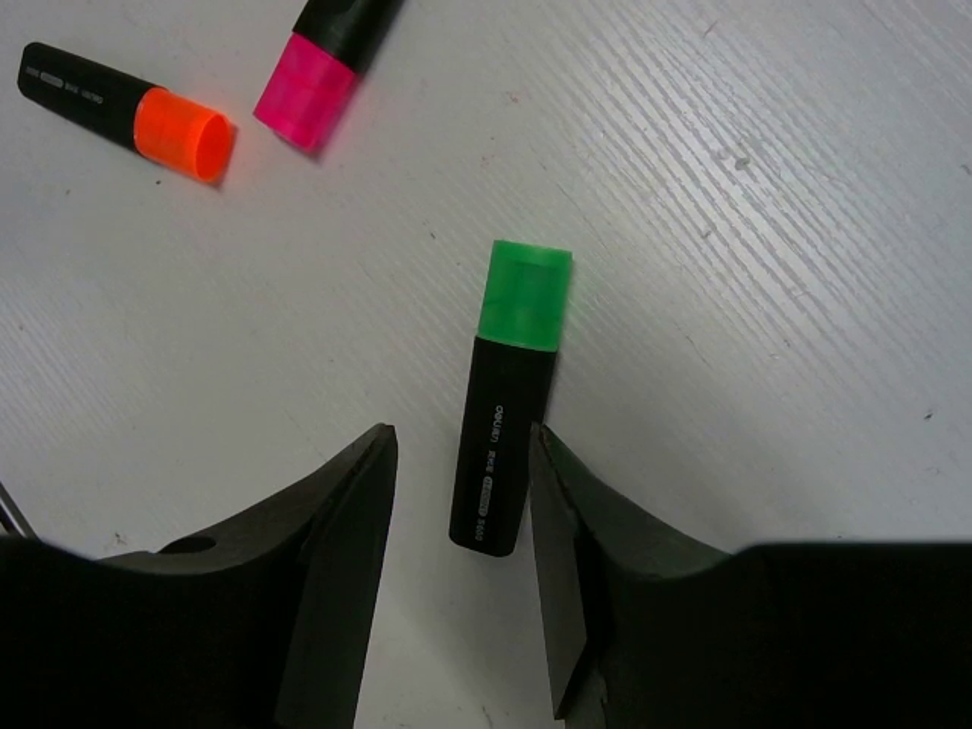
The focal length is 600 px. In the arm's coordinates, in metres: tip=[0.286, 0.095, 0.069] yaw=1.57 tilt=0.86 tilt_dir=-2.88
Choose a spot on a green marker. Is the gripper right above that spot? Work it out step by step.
Green marker: at (524, 299)
Spot straight below the gripper: (509, 415)
Error right in the picture: about 0.005 m
Error up in the picture: about 0.037 m
Picture right, in the arm's axes = (cos(yaw), sin(yaw)) = (cos(1.57), sin(1.57)) = (0.001, 1.000)
Picture up, in the arm's axes = (-sin(yaw), cos(yaw)) = (-1.000, 0.001)
Move = error right * picture right + error up * picture up = 0.005 * (0.001, 1.000) + 0.037 * (-1.000, 0.001) = (-0.037, 0.005) m
Goal = tip + move = (0.286, 0.095) + (-0.037, 0.005) = (0.249, 0.100) m
Length of the move = sqrt((-0.037)^2 + 0.005^2) = 0.037 m
Lined up (within 0.02 m)? 0.037 >= 0.02, so no
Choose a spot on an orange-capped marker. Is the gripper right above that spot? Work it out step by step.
Orange-capped marker: at (132, 113)
Spot straight below the gripper: (509, 415)
Error right in the picture: about -0.148 m
Error up in the picture: about 0.110 m
Picture right, in the arm's axes = (cos(yaw), sin(yaw)) = (cos(1.57), sin(1.57)) = (0.001, 1.000)
Picture up, in the arm's axes = (-sin(yaw), cos(yaw)) = (-1.000, 0.001)
Move = error right * picture right + error up * picture up = -0.148 * (0.001, 1.000) + 0.110 * (-1.000, 0.001) = (-0.110, -0.148) m
Goal = tip + move = (0.286, 0.095) + (-0.110, -0.148) = (0.176, -0.053) m
Length of the move = sqrt((-0.110)^2 + (-0.148)^2) = 0.184 m
Lined up (within 0.02 m)? 0.184 >= 0.02, so no
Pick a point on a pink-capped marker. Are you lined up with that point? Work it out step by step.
Pink-capped marker: at (331, 44)
Spot straight below the gripper: (509, 415)
Error right in the picture: about -0.062 m
Error up in the picture: about 0.124 m
Picture right, in the arm's axes = (cos(yaw), sin(yaw)) = (cos(1.57), sin(1.57)) = (0.001, 1.000)
Picture up, in the arm's axes = (-sin(yaw), cos(yaw)) = (-1.000, 0.001)
Move = error right * picture right + error up * picture up = -0.062 * (0.001, 1.000) + 0.124 * (-1.000, 0.001) = (-0.124, -0.062) m
Goal = tip + move = (0.286, 0.095) + (-0.124, -0.062) = (0.162, 0.033) m
Length of the move = sqrt((-0.124)^2 + (-0.062)^2) = 0.139 m
Lined up (within 0.02 m)? 0.139 >= 0.02, so no
